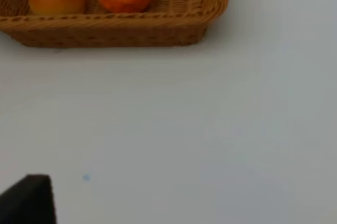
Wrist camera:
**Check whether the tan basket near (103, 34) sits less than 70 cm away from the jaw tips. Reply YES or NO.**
YES.

